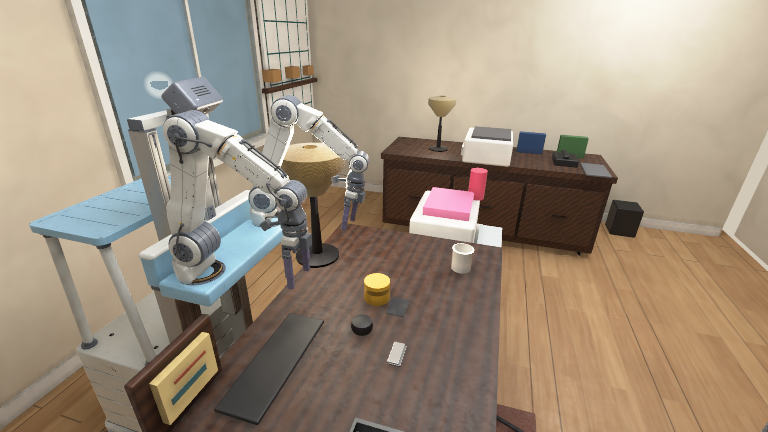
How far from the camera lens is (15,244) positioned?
68.64 inches

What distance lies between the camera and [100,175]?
2079 mm

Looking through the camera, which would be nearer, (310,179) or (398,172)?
(310,179)

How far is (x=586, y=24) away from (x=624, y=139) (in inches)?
42.88

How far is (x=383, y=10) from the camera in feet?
11.965

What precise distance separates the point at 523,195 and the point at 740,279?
5.851ft

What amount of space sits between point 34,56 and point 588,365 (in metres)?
3.210

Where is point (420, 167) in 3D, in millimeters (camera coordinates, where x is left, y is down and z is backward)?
(-319, -424, -3309)

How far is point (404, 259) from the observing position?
1.752m

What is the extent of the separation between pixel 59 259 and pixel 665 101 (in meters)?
4.234

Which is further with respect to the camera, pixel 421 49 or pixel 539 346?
pixel 421 49

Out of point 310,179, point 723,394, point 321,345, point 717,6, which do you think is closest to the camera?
point 321,345

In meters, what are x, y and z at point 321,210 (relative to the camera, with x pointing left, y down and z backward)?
(0.658, -0.058, -3.987)

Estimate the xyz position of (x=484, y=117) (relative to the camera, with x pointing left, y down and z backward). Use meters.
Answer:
(-1.005, -0.985, -3.789)

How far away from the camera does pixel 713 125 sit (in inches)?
128.91

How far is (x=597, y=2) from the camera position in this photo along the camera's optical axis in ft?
10.341

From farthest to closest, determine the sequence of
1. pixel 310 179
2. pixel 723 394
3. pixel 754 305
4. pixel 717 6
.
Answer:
pixel 717 6, pixel 754 305, pixel 723 394, pixel 310 179

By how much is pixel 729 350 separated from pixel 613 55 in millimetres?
2410

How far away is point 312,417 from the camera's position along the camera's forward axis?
1.030m

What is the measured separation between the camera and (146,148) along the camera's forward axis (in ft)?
3.546

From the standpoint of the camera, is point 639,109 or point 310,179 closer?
point 310,179

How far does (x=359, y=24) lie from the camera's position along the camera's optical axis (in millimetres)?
3763

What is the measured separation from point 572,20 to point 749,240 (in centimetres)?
254.7
